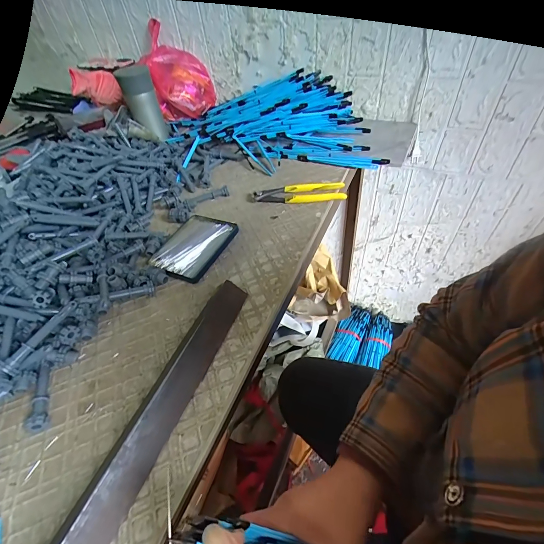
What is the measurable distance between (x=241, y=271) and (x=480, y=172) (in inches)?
25.17

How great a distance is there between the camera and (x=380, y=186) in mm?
845

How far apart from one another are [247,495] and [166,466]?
0.74m

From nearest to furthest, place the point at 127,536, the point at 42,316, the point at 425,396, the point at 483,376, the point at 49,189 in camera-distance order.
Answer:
the point at 483,376 < the point at 127,536 < the point at 425,396 < the point at 42,316 < the point at 49,189

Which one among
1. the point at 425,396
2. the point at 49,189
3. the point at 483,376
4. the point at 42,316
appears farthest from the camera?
the point at 49,189

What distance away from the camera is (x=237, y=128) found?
66.2 centimetres

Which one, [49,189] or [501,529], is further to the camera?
[49,189]

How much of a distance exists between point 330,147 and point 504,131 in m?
0.37

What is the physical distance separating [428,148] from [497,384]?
67.2 centimetres

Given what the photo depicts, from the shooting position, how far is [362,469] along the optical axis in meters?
0.27

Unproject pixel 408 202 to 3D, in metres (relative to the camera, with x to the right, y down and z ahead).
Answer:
(0.380, -0.195, 0.837)

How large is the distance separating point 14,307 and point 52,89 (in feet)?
3.36

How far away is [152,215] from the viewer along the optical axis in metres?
0.56

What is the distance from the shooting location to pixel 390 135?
668mm

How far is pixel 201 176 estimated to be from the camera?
0.61 m

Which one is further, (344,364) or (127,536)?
(344,364)

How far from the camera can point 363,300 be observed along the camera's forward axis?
1.21m

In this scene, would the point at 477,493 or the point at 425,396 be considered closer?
the point at 477,493

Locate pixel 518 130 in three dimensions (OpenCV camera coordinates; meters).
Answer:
(0.509, -0.292, 0.621)

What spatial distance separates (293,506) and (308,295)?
757mm

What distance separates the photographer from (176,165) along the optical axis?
24.52 inches

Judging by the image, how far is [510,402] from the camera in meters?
0.19

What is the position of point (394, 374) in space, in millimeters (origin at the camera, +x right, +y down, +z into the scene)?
(128, 107, 313)
